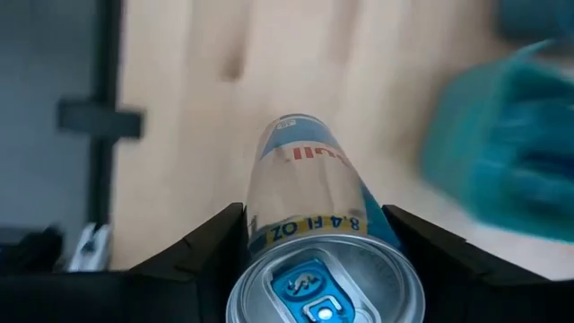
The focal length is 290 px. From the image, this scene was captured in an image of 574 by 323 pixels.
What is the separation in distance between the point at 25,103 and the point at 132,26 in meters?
0.099

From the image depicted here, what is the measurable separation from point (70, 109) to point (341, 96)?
21.5 cm

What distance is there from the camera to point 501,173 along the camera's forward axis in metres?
0.321

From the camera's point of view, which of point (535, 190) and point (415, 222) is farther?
point (535, 190)

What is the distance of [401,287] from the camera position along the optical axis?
73 mm

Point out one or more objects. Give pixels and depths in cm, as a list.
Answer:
- can [308, 223]: 7.2 cm

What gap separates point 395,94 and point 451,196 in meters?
0.104

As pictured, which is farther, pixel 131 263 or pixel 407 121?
pixel 407 121

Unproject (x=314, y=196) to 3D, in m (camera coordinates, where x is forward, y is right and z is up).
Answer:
(0.082, 0.007, -0.009)

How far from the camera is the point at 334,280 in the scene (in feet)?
0.237

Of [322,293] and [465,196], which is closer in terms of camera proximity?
[322,293]

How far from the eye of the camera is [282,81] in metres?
0.247

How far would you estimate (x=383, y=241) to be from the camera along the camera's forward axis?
71mm

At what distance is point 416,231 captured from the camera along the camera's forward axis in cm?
8.1

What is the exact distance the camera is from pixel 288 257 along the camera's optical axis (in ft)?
0.232

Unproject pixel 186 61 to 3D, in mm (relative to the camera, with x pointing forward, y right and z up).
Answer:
(228, -79, 80)

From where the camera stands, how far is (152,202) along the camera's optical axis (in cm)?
24.7

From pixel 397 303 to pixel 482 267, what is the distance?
0.076ft
